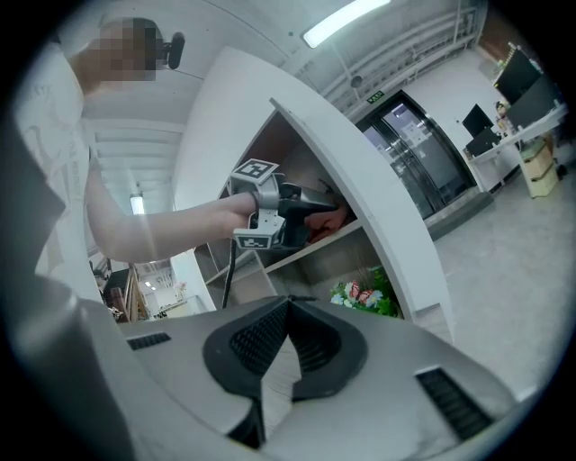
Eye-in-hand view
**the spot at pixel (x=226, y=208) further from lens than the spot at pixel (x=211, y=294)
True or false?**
false

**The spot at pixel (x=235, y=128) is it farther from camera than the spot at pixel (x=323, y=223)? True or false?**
true

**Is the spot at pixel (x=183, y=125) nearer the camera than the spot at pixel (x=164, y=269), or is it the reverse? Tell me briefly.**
The spot at pixel (x=183, y=125), I think.

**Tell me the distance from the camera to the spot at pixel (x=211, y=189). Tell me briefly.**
Somewhere near 29.3 in.

